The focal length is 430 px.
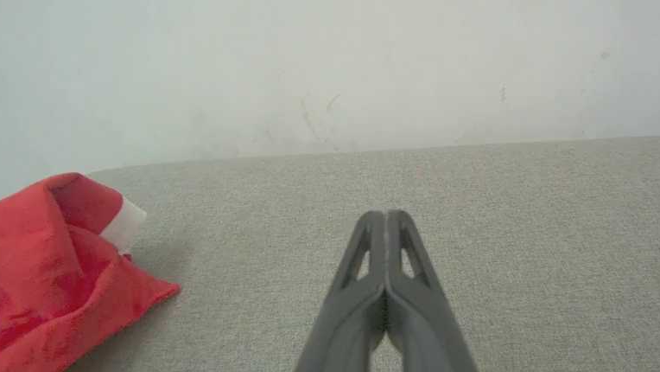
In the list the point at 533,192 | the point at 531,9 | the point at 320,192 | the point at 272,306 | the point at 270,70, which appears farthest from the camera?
the point at 270,70

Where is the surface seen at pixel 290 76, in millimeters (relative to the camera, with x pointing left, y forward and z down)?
(50, 552, -139)

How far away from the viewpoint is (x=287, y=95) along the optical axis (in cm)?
57.0

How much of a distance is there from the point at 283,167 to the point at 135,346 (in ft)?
0.690

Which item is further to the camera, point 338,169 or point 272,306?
point 338,169

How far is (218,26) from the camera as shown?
523 millimetres

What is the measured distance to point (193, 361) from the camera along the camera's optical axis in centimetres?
26.0

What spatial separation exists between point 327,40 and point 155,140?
290 mm

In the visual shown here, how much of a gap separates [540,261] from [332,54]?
36.2cm

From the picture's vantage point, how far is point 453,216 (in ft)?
1.043

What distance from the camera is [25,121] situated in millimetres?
643

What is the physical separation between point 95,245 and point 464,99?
43.8 centimetres

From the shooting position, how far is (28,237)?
23.9 centimetres

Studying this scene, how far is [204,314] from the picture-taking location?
0.286 m

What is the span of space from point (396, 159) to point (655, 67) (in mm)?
376

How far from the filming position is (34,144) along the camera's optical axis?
2.186ft

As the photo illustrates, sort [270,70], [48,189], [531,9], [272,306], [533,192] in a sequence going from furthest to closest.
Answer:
[270,70] → [531,9] → [533,192] → [272,306] → [48,189]

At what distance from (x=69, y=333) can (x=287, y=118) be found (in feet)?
1.314

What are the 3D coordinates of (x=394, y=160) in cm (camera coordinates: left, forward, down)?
(-6.3, 41.5, -2.4)

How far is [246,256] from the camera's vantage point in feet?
1.068

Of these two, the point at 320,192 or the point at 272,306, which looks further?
the point at 320,192

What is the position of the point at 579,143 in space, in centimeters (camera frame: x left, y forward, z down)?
(-24.9, 39.4, -4.2)

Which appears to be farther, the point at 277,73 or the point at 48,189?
the point at 277,73
